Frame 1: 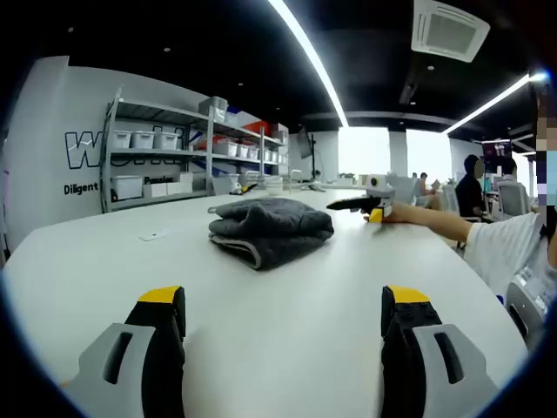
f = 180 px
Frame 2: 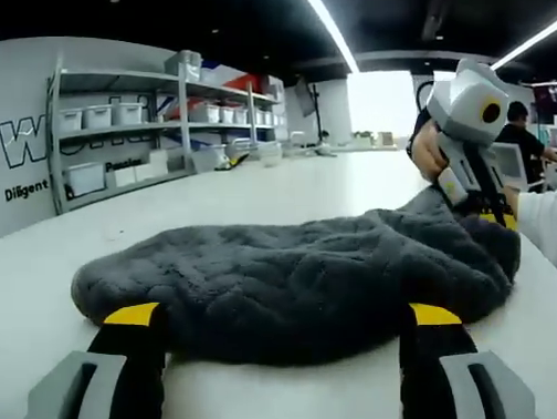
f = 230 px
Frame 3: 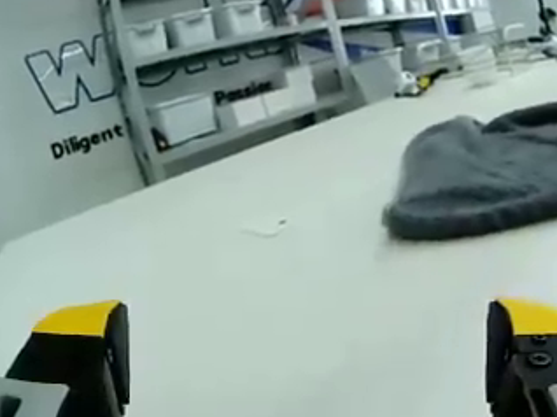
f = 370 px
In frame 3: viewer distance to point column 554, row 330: 8.3 cm.
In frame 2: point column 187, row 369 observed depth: 10.2 cm.
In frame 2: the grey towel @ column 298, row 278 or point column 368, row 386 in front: Point column 368, row 386.
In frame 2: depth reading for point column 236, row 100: 388.1 cm.
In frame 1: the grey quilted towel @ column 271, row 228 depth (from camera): 25.3 cm.
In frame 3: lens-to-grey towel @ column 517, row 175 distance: 33.1 cm.
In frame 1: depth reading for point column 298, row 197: 113.4 cm.
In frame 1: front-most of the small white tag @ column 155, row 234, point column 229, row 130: The small white tag @ column 155, row 234.
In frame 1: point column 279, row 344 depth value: 10.8 cm.
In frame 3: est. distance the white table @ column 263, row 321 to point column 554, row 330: 22.4 cm.
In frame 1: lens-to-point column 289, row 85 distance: 349.8 cm.
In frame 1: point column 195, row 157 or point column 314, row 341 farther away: Point column 195, row 157.
